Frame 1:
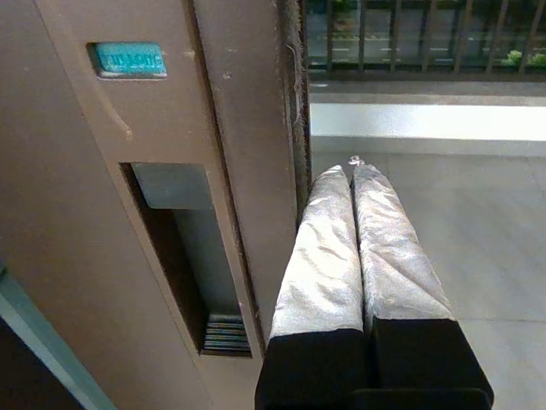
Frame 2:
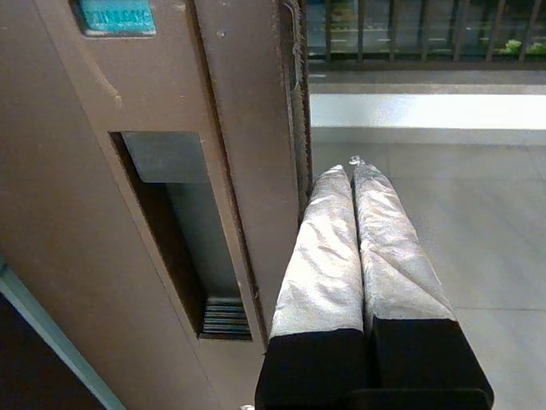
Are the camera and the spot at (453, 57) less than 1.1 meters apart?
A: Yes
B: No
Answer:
B: No
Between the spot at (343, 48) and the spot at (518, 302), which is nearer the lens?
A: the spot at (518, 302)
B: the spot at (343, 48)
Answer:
A: the spot at (518, 302)
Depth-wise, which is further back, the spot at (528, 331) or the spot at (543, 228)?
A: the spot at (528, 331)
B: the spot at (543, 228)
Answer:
B: the spot at (543, 228)
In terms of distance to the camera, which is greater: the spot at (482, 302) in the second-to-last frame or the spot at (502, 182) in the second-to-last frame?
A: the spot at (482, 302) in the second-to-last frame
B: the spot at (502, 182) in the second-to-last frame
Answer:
B: the spot at (502, 182) in the second-to-last frame
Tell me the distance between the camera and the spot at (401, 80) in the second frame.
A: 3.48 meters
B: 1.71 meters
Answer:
B: 1.71 meters
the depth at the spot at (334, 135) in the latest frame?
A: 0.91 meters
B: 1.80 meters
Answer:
B: 1.80 meters
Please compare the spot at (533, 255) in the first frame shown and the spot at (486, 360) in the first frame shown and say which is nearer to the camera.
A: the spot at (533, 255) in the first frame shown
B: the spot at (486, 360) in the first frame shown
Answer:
B: the spot at (486, 360) in the first frame shown
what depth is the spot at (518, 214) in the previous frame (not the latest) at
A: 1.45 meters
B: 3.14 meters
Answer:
A: 1.45 meters
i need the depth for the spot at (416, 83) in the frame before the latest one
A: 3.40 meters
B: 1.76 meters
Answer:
B: 1.76 meters
